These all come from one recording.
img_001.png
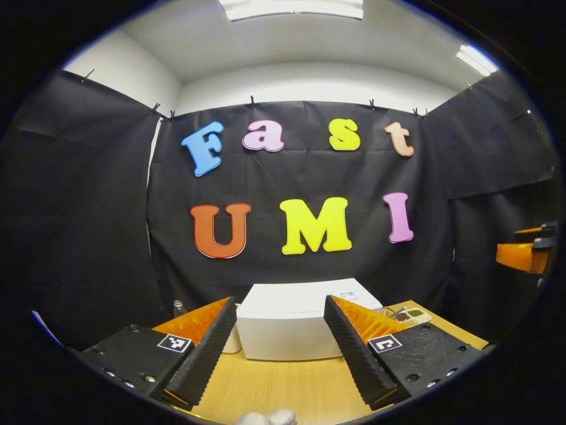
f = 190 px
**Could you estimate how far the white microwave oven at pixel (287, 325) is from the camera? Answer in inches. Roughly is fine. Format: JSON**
{"estimate_in": 15}

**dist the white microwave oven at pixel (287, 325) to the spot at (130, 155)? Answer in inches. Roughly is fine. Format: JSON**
{"estimate_in": 41}

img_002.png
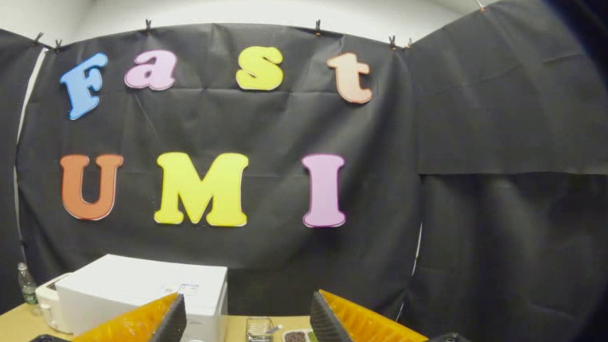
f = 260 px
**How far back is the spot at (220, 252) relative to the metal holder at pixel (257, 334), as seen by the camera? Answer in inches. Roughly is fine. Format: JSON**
{"estimate_in": 12}

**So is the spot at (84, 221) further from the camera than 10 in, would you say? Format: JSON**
{"estimate": true}

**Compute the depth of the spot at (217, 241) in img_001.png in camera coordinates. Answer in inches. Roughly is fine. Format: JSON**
{"estimate_in": 32}

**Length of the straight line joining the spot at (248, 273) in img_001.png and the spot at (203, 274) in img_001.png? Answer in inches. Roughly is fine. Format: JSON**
{"estimate_in": 9}

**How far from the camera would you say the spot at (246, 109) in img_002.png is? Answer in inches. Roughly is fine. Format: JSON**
{"estimate_in": 38}

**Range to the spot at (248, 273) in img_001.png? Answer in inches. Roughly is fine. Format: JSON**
{"estimate_in": 32}

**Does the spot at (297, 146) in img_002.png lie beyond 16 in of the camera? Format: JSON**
{"estimate": true}

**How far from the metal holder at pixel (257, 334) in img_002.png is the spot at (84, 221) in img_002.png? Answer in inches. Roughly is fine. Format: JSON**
{"estimate_in": 34}

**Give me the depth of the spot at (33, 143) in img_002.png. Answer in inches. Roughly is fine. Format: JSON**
{"estimate_in": 26}

